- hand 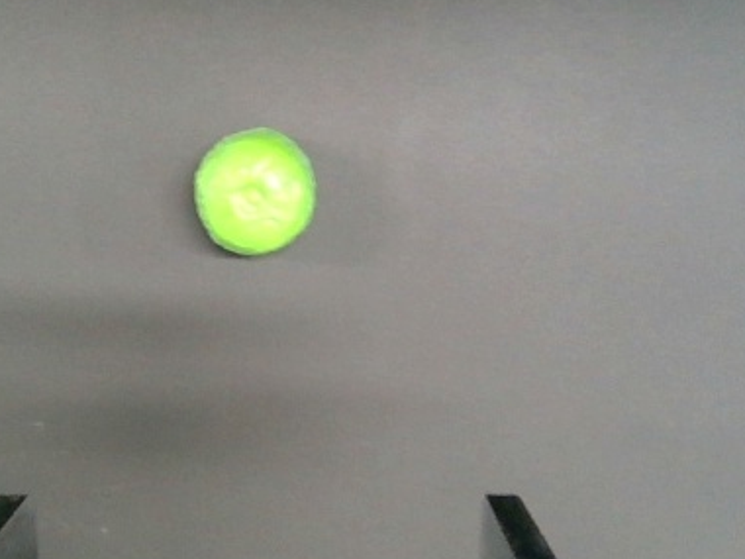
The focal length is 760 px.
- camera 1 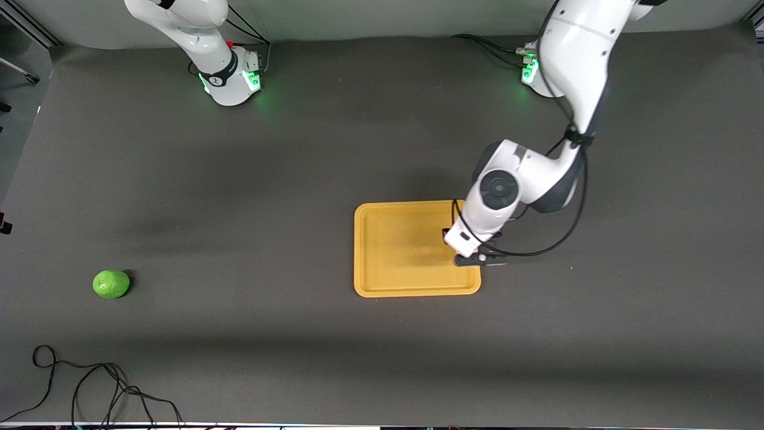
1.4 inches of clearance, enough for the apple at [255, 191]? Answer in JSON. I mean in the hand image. {"result": false}
